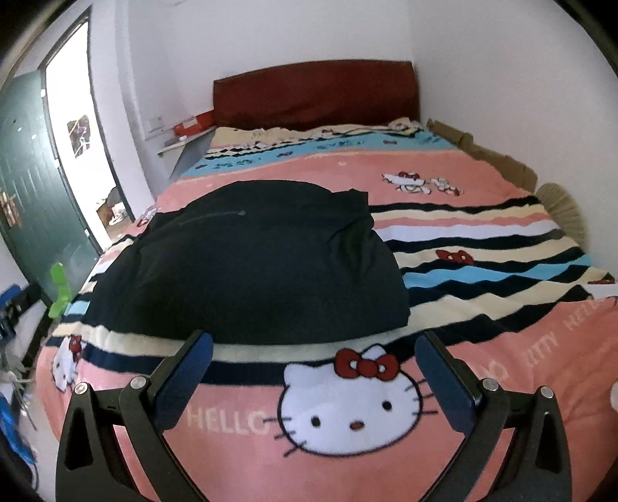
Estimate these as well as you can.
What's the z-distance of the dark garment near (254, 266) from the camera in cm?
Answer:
28.7 cm
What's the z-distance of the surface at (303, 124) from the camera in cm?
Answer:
143.5 cm
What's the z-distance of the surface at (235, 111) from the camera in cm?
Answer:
137.6 cm
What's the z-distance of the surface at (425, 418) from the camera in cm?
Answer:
18.5 cm
